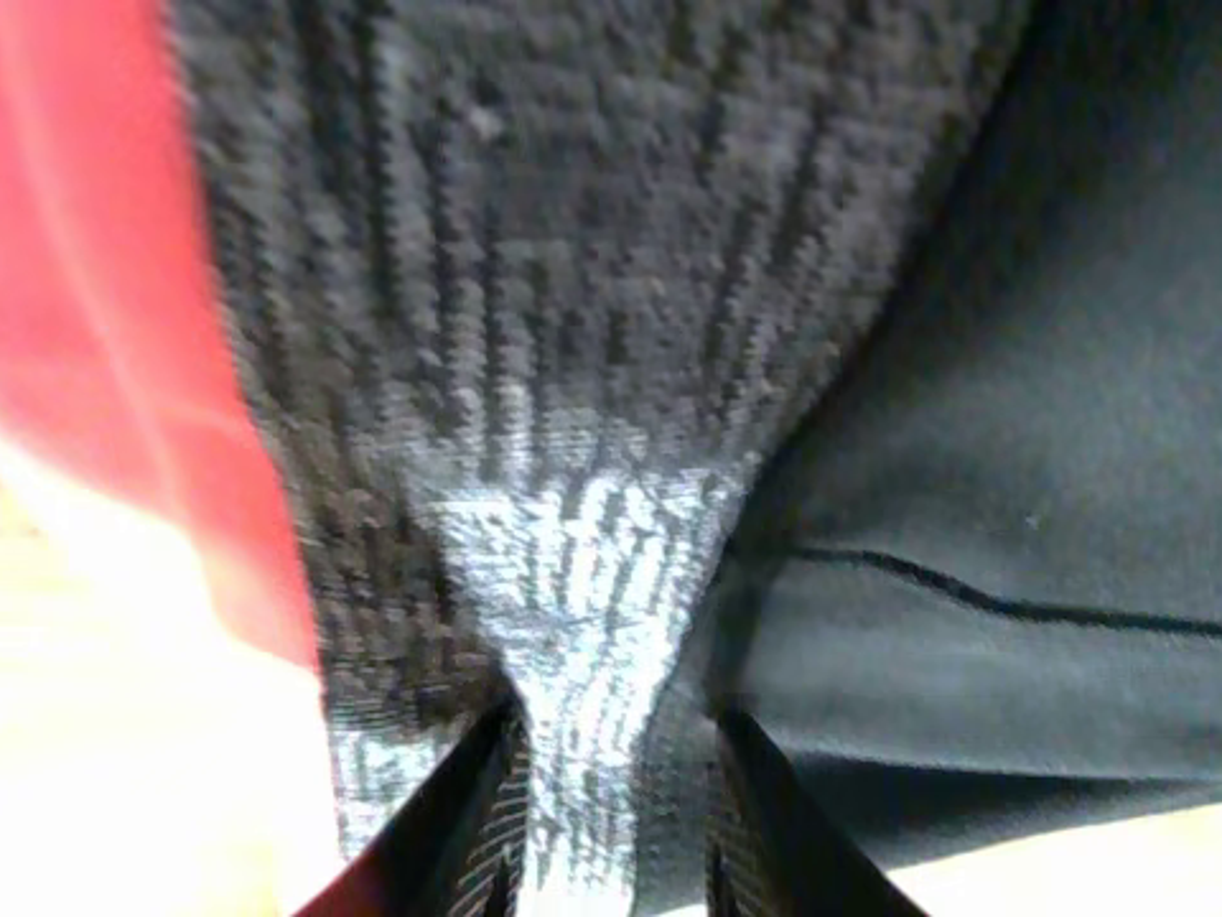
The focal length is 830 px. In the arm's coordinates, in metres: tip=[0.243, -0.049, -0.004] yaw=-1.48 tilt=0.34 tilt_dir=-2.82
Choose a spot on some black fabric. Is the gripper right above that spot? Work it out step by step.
Black fabric: at (1075, 536)
Where the gripper would land: (595, 752)
Gap right in the picture ≈ 0.044 m
Gap up in the picture ≈ 0.033 m
Picture right, in the arm's axes = (cos(yaw), sin(yaw)) = (cos(-1.48), sin(-1.48)) = (0.091, -0.996)
Picture up, in the arm's axes = (-sin(yaw), cos(yaw)) = (0.996, 0.091)
Move = gap right · picture right + gap up · picture up = 0.044 · (0.091, -0.996) + 0.033 · (0.996, 0.091) = (0.037, -0.041) m
New position = tip + move = (0.243, -0.049) + (0.037, -0.041) = (0.280, -0.090) m
Distance to move = √(0.037² + (-0.041)²) = 0.055 m
Lined up (within 0.02 m)? 0.055 ≥ 0.02, so no
